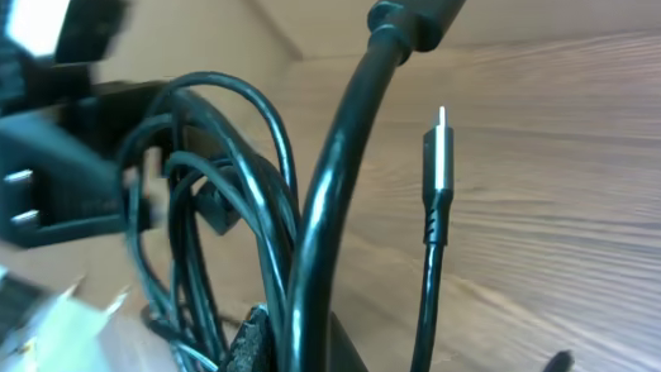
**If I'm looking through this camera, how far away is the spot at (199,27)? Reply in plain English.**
Roughly 0.90 meters from the viewpoint.

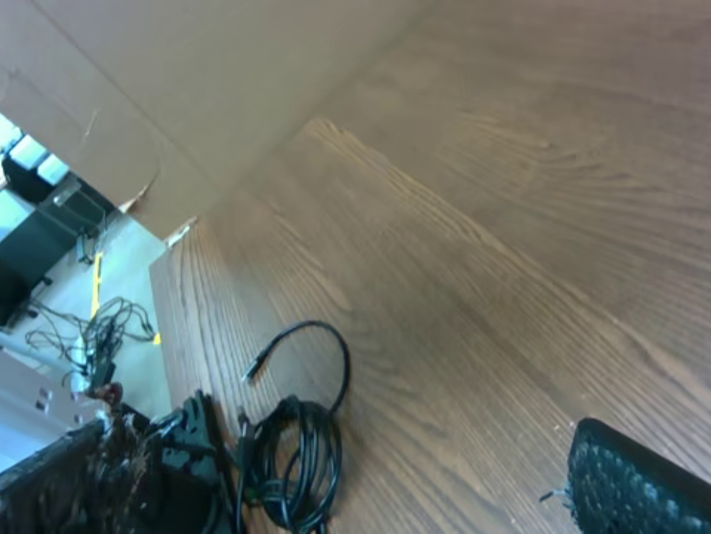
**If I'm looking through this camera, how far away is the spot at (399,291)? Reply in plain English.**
Roughly 0.52 meters from the viewpoint.

